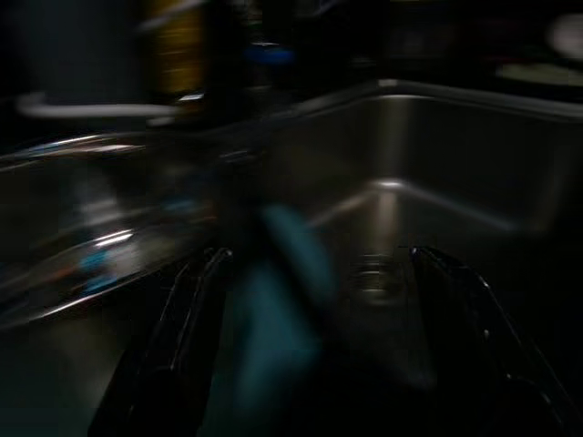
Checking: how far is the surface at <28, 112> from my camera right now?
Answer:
14.3 inches
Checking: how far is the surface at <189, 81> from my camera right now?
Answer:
19.2 inches
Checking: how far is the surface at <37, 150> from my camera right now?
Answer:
8.4 inches
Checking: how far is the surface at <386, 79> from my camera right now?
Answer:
25.4 inches
